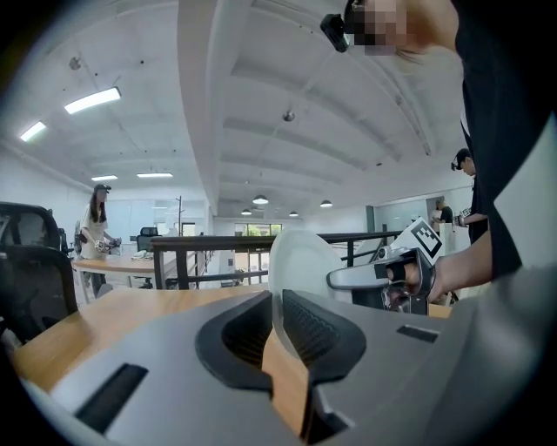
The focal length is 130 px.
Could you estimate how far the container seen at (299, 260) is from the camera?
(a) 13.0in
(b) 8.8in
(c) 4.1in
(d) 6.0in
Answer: (d)
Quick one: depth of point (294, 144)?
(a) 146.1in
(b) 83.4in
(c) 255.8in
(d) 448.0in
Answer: (a)
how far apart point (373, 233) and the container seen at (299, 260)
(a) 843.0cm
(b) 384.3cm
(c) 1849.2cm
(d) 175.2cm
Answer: (d)
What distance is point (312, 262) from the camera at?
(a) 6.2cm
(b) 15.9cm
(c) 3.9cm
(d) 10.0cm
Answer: (b)
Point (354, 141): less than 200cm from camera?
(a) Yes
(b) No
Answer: (b)
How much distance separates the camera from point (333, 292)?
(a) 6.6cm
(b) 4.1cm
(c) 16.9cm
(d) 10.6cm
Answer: (c)
